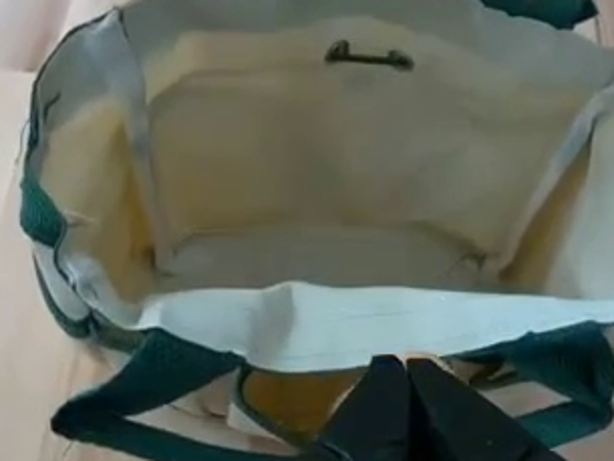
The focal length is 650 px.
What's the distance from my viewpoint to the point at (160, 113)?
Approx. 9.0 inches

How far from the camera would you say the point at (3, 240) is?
Approx. 12.7 inches

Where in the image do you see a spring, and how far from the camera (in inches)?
Spring not visible

